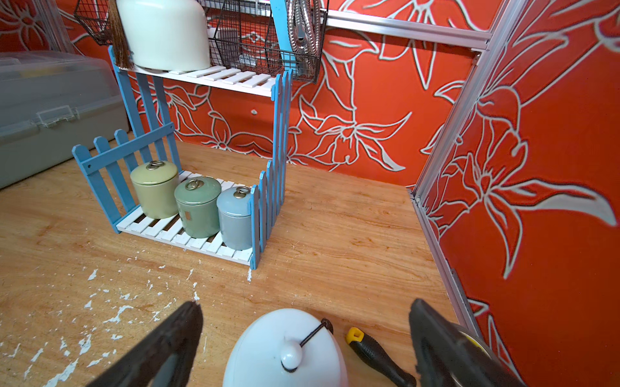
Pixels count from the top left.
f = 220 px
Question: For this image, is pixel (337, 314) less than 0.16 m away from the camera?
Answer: No.

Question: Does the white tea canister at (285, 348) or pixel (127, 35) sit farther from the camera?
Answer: pixel (127, 35)

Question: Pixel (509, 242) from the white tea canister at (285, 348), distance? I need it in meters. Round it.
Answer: 0.43

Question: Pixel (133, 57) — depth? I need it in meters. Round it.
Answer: 0.35

